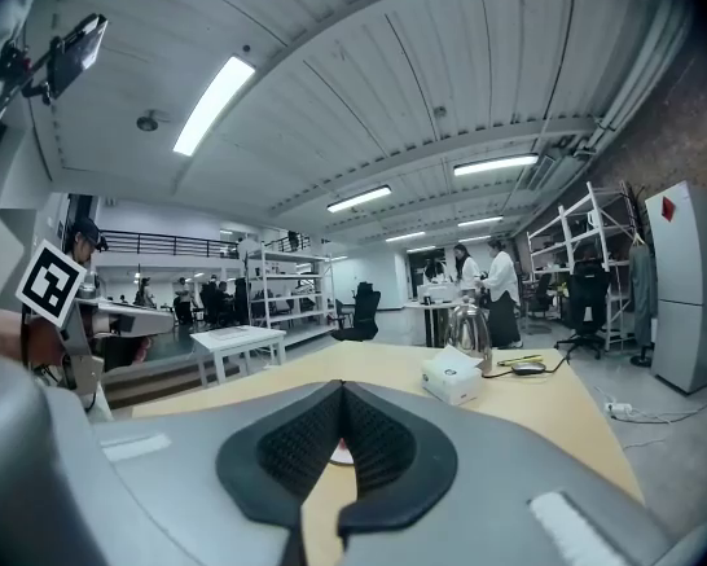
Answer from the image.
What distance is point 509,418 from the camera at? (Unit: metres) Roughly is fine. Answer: The scene depth at point 509,418 is 0.3 metres.
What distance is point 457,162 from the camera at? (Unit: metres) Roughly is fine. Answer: The scene depth at point 457,162 is 2.6 metres.
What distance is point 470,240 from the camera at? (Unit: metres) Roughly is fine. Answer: The scene depth at point 470,240 is 4.6 metres.
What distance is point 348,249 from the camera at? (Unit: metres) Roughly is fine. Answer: The scene depth at point 348,249 is 5.7 metres.
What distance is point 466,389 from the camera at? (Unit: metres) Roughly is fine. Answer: The scene depth at point 466,389 is 0.4 metres.
